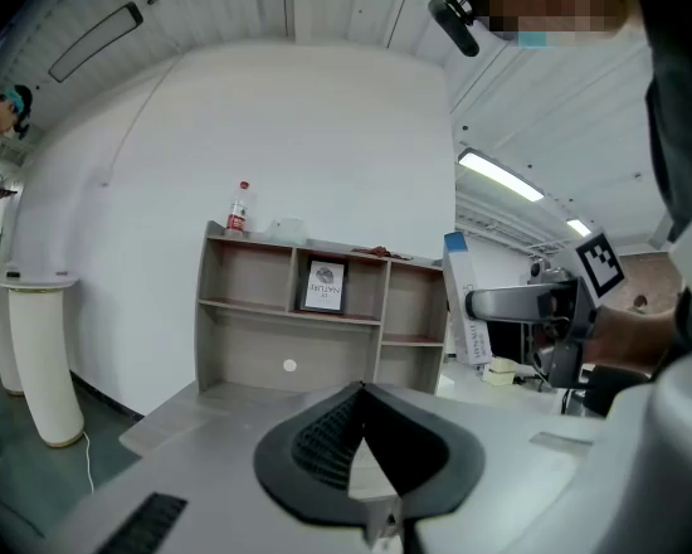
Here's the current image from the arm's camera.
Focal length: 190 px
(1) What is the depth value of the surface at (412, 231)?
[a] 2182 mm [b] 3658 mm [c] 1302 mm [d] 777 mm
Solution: d
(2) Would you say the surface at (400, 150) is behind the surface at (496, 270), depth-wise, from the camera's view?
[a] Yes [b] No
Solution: b
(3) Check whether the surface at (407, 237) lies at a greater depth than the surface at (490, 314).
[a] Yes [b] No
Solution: a
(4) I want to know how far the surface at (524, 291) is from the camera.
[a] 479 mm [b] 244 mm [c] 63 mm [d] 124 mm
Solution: d
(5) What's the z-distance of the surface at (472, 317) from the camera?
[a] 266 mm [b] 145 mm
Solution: b
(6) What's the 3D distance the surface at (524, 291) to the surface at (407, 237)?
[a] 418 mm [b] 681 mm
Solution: b
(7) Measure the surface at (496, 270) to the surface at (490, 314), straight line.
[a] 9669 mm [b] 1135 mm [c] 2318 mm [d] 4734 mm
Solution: d
